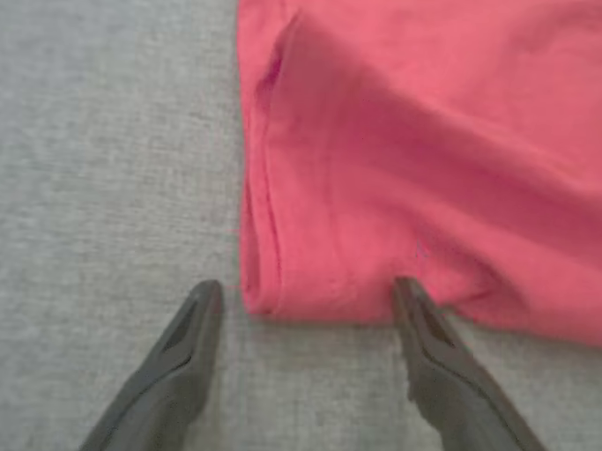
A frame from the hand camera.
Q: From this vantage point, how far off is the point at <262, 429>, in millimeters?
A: 93
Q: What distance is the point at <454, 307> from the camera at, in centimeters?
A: 11.8
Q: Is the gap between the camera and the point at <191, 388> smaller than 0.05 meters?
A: Nope
